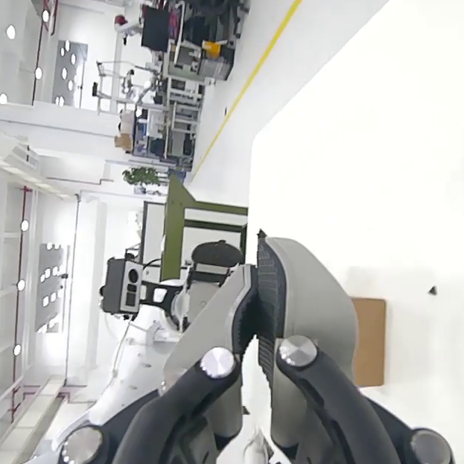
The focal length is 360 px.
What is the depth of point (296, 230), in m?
0.539
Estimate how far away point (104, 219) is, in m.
6.353
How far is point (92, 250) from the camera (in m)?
6.364
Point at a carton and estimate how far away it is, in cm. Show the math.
Pixel: (370, 341)
Edge pixels: (369, 298), (369, 386)
Span in pixels = 386 - 298 = 88 px
Real span ≈ 8.3 cm
Depth = focal length × real span / span in pixels = 360 × 8.3 / 88 = 34.0 cm
